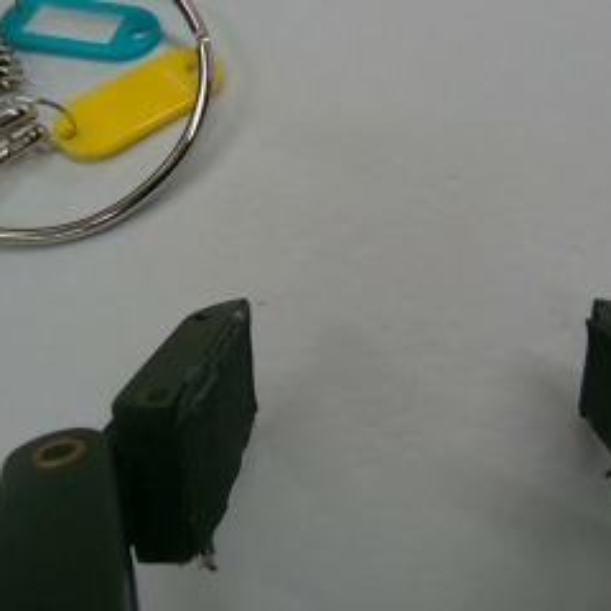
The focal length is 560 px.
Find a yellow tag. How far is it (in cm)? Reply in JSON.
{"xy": [148, 95], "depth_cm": 14.8}
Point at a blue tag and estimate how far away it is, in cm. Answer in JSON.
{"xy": [136, 34], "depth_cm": 16.3}
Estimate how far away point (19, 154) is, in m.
0.140
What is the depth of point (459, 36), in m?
0.162
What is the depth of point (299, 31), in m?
0.164
